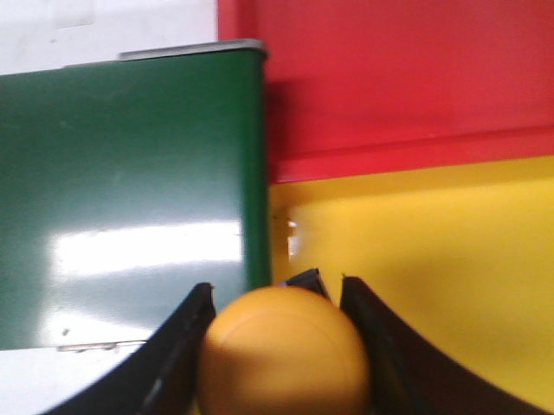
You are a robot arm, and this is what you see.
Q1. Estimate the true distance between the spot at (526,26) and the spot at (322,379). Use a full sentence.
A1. The spot at (322,379) lies at a distance from the spot at (526,26) of about 29.7 cm.

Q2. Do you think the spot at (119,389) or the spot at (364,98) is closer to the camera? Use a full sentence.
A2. The nearer to the camera, of the spot at (119,389) and the spot at (364,98), is the spot at (119,389).

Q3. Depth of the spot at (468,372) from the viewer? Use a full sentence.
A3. The spot at (468,372) sits 7.2 cm from the camera.

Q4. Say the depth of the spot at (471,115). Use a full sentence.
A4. The spot at (471,115) appears at a camera distance of 27.9 cm.

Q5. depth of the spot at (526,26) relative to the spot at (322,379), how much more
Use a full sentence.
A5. The distance from the camera to the spot at (526,26) exceeds that to the spot at (322,379) by 20.3 cm.

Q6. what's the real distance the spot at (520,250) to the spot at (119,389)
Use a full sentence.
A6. The direct distance between the spot at (520,250) and the spot at (119,389) works out to 26.8 cm.

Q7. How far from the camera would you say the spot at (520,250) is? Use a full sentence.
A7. The camera sees the spot at (520,250) at a depth of 27.0 cm.

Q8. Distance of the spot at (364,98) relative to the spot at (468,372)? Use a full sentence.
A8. From the spot at (468,372) to the spot at (364,98) it is 23.9 cm.

